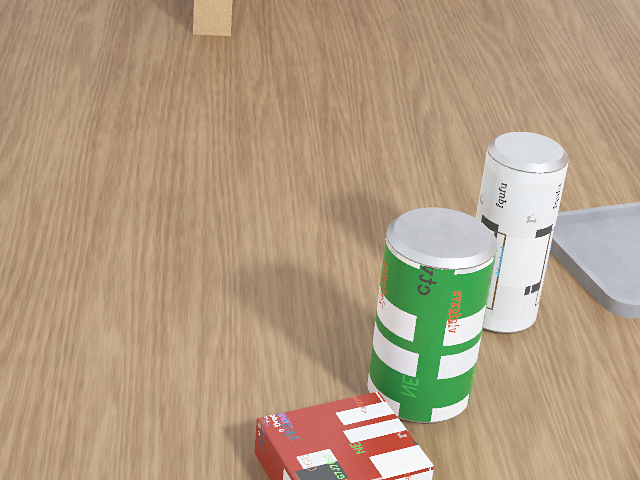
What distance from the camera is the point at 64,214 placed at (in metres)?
0.965

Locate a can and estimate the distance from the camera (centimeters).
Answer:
(520, 223), 82.4 centimeters

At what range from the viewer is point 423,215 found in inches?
30.00

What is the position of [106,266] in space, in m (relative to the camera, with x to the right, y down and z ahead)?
(-0.153, 0.019, 0.908)

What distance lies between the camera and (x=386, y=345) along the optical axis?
0.766m

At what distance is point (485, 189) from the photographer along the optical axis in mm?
832

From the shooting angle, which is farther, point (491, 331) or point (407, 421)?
point (491, 331)

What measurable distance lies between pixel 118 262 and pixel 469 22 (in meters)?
0.607

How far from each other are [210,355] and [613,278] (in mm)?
316

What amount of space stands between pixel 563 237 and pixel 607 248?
0.114 feet

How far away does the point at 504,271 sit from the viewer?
84.4cm

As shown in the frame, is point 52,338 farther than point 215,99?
No

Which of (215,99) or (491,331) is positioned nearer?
(491,331)

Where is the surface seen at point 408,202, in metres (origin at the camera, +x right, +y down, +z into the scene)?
(0.072, -0.030, 1.023)

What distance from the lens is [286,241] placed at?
3.139ft

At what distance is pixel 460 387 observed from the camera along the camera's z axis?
775 millimetres

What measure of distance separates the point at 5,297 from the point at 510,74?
60.2cm

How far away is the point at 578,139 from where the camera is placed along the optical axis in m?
1.147
